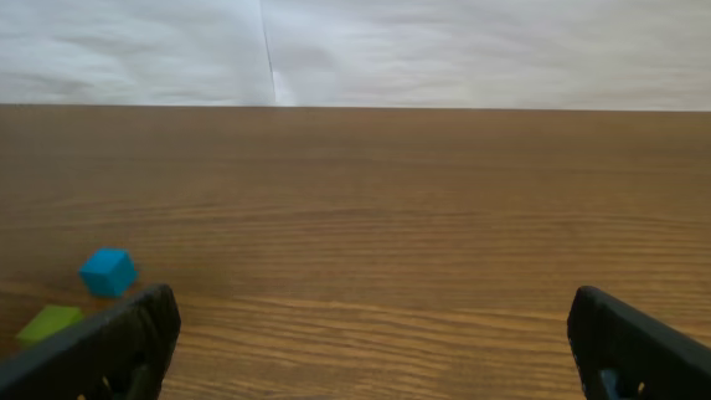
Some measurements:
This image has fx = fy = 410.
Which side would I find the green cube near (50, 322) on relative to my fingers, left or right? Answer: left
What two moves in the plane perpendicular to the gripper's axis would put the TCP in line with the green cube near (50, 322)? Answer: The gripper should go 223 mm left and 144 mm down.
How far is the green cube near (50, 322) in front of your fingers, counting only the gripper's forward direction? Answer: Still 121 mm.
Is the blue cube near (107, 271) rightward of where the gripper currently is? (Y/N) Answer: N
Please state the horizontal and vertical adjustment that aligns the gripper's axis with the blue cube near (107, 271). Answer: The alignment correction needed for the blue cube near (107, 271) in gripper coordinates is 212 mm left and 141 mm down.
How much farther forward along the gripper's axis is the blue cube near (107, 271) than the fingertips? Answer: It's 170 mm.
